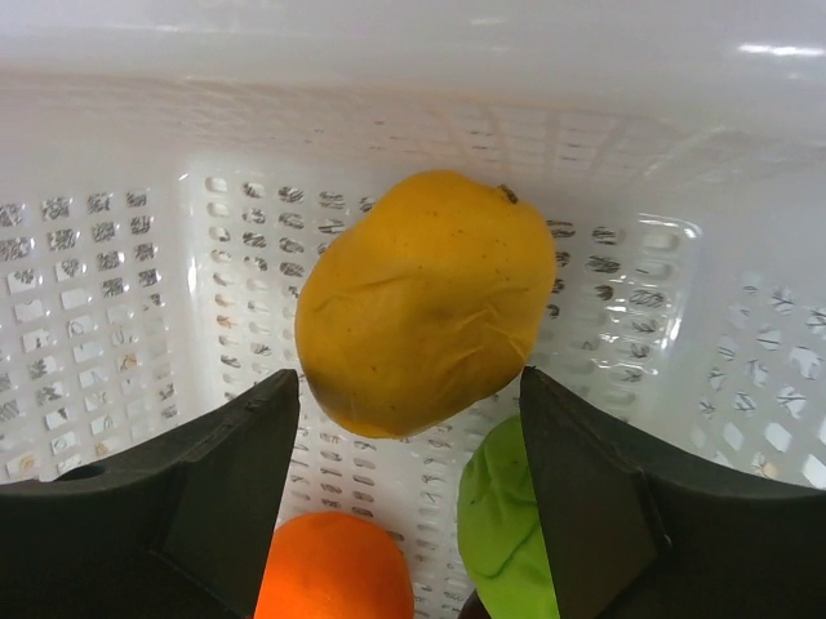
Does the yellow mango surpass 6 centimeters in width? Answer: Yes
What is the distance between the camera and the yellow mango? Report lengths in centimetres. Use a full sentence. Answer: The camera depth at the yellow mango is 12.6 centimeters.
